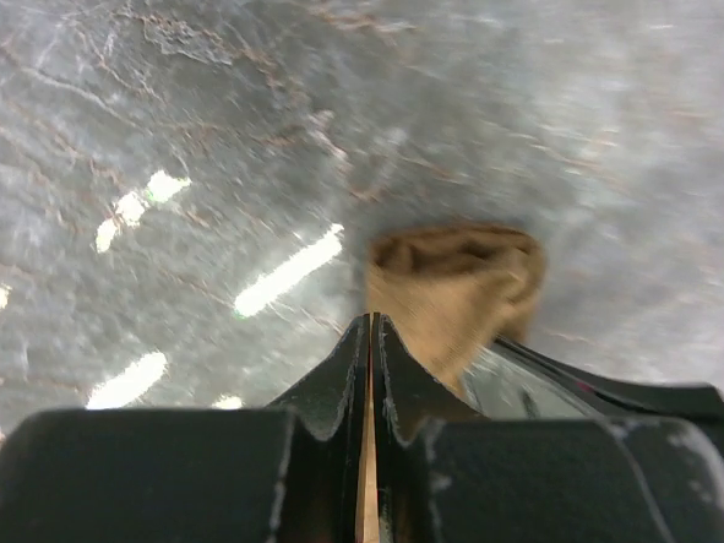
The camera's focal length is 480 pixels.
The spot at pixel (619, 258) is more remote from the camera than the spot at pixel (241, 283) by 0.068 m.
The difference in camera distance, the spot at pixel (554, 170) minus the spot at pixel (338, 94), is 0.047 m.
Looking at the spot at pixel (426, 347) and the spot at pixel (33, 128), what sits nearer the lens is the spot at pixel (33, 128).
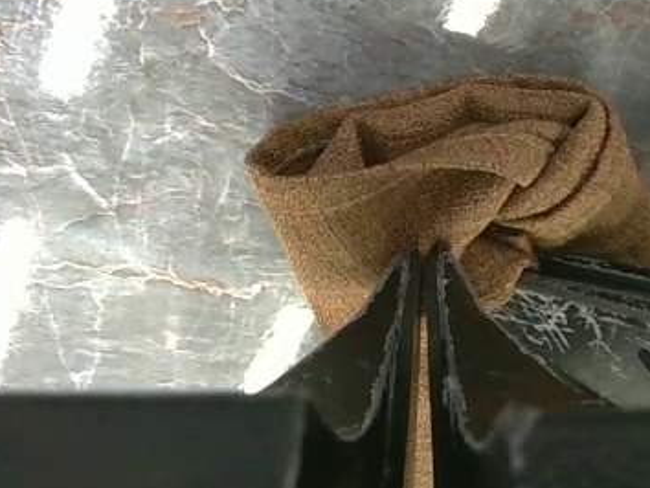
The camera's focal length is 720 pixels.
The spot at pixel (35, 334) is more remote from the camera than the spot at pixel (257, 72) by 0.041 m.
The difference in camera distance, the spot at pixel (72, 153) minus the spot at pixel (454, 307), is 0.046 m.
